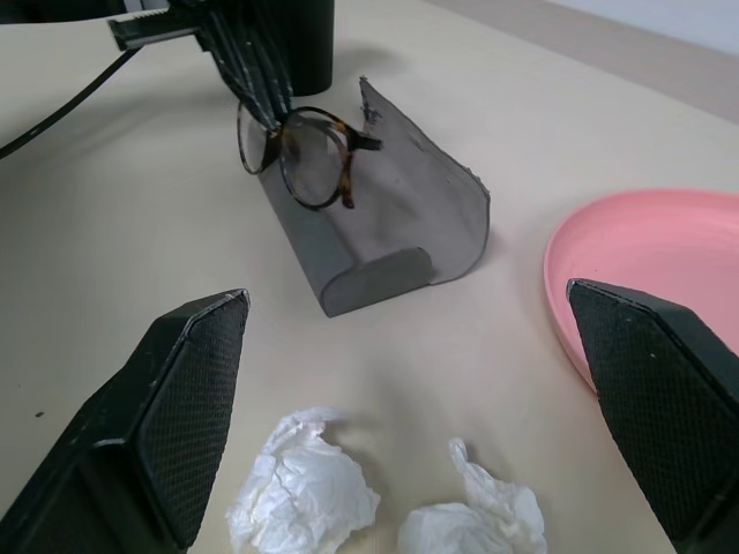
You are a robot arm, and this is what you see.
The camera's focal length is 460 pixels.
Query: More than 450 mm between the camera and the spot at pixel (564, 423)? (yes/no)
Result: No
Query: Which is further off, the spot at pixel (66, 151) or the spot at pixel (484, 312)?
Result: The spot at pixel (66, 151)
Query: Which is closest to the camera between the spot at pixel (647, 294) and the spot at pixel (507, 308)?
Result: The spot at pixel (647, 294)
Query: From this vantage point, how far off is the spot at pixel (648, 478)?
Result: About 73 mm
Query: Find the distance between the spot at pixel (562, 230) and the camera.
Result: About 239 mm
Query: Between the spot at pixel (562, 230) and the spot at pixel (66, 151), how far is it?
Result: About 329 mm
